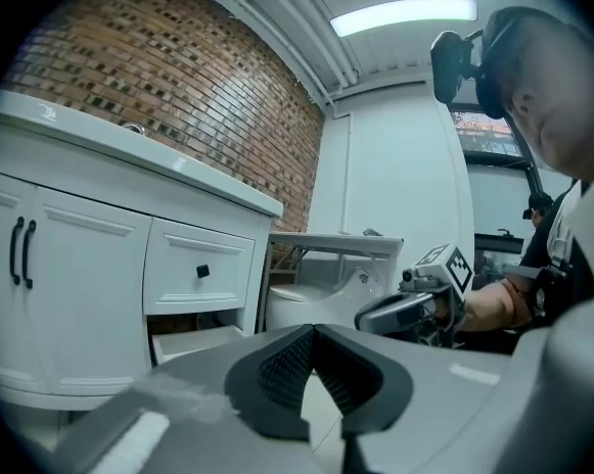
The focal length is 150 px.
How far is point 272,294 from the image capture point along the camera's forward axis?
80.9 cm

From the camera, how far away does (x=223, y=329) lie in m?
0.42

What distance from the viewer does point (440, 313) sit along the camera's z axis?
14.8cm

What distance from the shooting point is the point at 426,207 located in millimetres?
854

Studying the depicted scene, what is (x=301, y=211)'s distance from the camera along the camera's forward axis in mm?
1387

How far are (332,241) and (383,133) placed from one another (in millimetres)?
1261

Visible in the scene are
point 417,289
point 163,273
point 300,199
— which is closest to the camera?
point 417,289

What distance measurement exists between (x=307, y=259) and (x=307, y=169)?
0.87m

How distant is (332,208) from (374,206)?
35.7 cm

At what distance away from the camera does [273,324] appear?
75.7 centimetres

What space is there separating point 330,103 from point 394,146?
1.05m

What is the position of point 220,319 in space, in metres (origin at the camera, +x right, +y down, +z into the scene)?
(-0.302, 0.318, 0.527)

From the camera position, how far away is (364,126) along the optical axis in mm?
1285

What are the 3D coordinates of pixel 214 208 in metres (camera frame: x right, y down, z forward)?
(-0.220, -0.076, 0.385)

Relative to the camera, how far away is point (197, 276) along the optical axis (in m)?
0.34

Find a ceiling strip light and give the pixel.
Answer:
(405, 14)

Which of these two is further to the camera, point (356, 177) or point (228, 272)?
point (356, 177)

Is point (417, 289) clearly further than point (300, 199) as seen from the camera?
No
